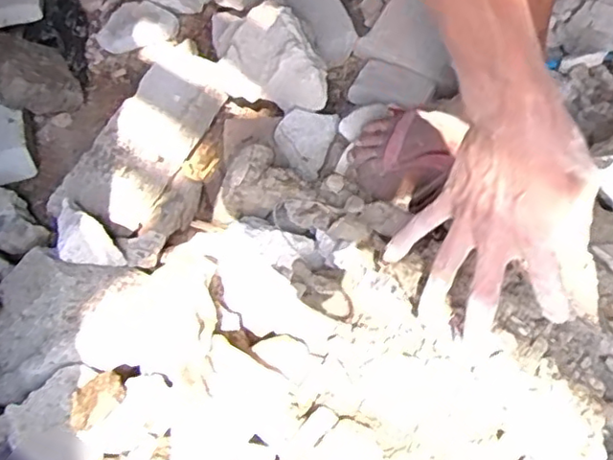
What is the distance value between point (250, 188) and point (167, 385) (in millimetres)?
212

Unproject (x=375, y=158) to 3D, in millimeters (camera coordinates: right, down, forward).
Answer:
(76, -78, 688)

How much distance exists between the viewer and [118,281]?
65.3 centimetres

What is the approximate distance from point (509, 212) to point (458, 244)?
4.3cm

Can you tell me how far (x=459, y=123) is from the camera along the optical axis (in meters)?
0.66

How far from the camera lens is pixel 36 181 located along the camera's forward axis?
81.6 centimetres

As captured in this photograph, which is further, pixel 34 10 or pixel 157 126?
pixel 34 10

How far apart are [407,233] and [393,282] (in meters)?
0.09

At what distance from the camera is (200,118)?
0.79 metres

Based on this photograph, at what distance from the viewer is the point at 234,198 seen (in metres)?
0.66

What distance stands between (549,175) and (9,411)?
1.633 feet

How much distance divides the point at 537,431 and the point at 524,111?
0.28m

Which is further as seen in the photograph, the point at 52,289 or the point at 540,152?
the point at 52,289

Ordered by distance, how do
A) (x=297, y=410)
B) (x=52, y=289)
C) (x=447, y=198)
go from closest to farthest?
(x=447, y=198) → (x=297, y=410) → (x=52, y=289)

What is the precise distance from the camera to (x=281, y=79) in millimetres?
769

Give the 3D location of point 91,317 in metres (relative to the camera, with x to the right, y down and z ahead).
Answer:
(-0.213, 0.087, 0.623)

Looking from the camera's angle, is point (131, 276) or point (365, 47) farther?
point (365, 47)

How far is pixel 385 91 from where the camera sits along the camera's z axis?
82.0cm

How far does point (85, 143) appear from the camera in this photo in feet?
2.78

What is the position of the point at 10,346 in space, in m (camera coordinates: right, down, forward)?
(-0.304, 0.119, 0.644)

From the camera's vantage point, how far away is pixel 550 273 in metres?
0.42

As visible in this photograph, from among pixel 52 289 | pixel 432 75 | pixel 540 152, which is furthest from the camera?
pixel 432 75

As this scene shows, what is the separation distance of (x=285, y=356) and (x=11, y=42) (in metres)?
0.60
